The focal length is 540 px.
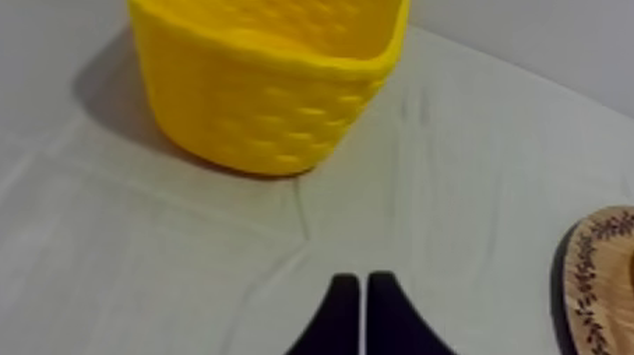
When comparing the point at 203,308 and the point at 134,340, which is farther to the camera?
the point at 203,308

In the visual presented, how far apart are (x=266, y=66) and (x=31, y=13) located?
0.339 metres

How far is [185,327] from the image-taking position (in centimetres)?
30.1

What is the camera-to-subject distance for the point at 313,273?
35.6 cm

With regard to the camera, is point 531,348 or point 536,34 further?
point 536,34

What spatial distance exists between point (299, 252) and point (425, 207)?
124mm

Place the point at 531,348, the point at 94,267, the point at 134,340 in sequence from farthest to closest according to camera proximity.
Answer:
1. the point at 531,348
2. the point at 94,267
3. the point at 134,340

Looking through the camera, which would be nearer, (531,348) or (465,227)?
(531,348)

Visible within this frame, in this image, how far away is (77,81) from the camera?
43.6 centimetres

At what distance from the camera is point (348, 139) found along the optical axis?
476 millimetres

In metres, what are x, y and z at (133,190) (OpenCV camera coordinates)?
(-0.130, 0.009, 0.368)

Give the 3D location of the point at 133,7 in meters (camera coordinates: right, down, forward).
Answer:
(-0.124, -0.114, 0.336)

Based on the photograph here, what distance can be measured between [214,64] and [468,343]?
9.69 inches

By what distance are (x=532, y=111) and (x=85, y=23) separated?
0.512 m

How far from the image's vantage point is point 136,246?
0.334 m

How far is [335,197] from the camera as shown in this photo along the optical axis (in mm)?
417

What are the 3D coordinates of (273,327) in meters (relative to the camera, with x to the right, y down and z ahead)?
(-0.027, 0.090, 0.317)

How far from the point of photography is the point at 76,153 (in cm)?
37.8

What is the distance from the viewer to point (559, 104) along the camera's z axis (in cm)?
64.5

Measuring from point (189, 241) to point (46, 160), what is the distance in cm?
13.0

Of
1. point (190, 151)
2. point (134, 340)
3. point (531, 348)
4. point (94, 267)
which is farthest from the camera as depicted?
point (190, 151)

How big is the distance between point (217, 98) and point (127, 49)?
0.628 feet

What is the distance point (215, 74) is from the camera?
1.096ft
